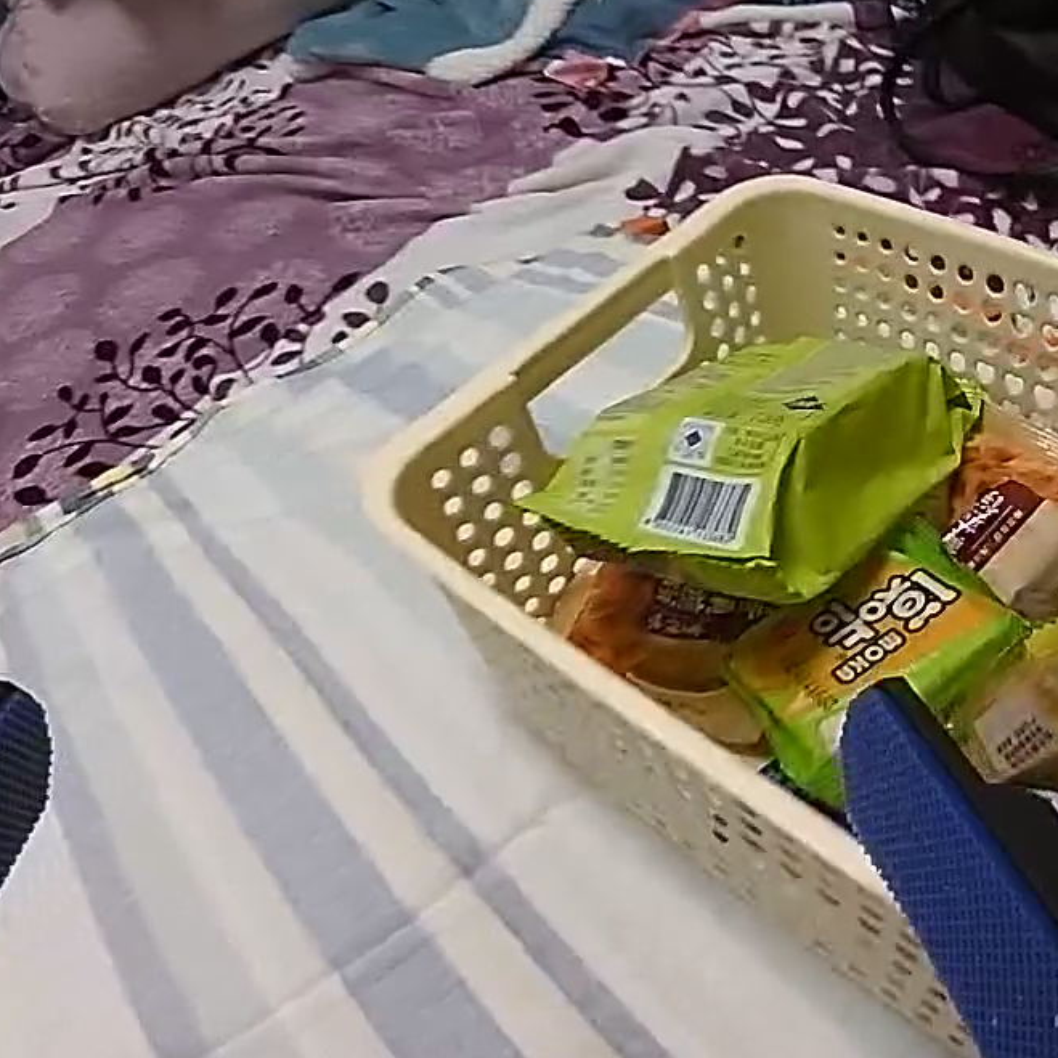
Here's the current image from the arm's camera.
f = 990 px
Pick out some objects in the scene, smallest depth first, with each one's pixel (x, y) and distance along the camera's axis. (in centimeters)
1. green snack bag: [766, 472]; 21.8 cm
2. green snack bag: [914, 614]; 22.3 cm

